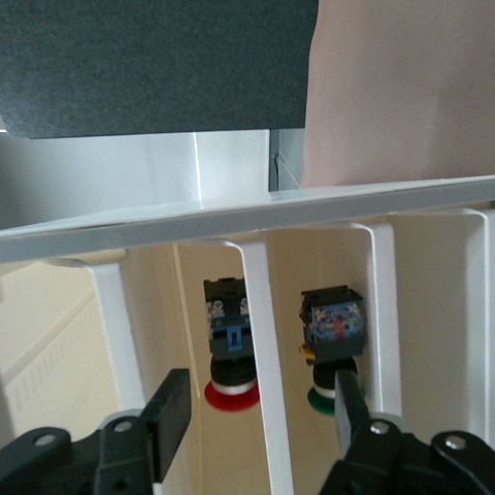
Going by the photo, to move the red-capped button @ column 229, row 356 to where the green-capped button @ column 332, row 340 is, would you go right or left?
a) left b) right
b
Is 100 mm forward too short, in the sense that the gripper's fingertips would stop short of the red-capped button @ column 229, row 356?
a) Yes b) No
b
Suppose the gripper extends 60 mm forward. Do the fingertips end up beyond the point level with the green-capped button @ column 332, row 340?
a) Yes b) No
b
